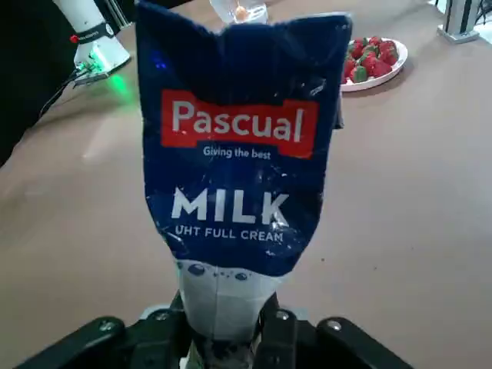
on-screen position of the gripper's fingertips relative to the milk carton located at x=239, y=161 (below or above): below
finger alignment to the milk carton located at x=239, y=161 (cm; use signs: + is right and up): 0.7, 6.9
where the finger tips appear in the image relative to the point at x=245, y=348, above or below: above
